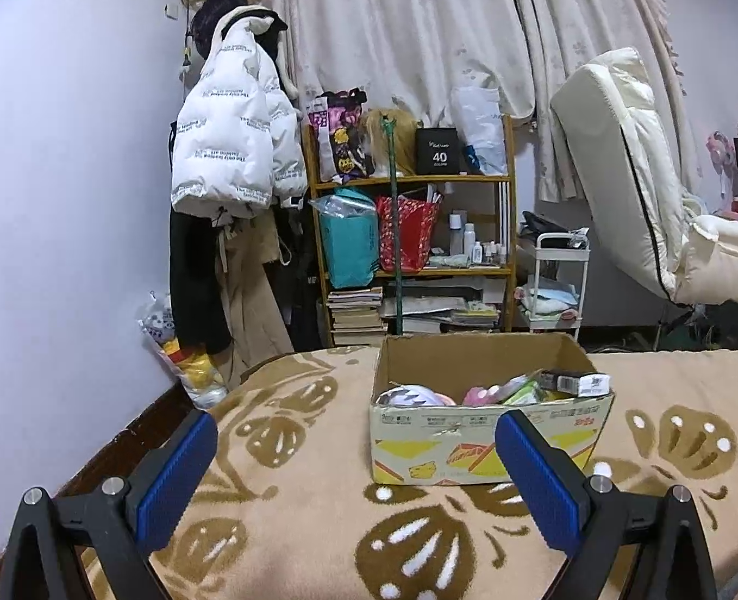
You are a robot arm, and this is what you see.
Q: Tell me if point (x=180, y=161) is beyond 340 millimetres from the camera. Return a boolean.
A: True
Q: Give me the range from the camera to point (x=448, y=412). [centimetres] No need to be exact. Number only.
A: 27
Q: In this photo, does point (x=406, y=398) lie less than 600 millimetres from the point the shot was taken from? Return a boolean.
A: True
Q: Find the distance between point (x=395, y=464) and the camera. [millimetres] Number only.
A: 303
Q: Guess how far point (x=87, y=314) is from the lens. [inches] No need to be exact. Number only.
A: 30
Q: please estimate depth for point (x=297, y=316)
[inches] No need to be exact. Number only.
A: 50
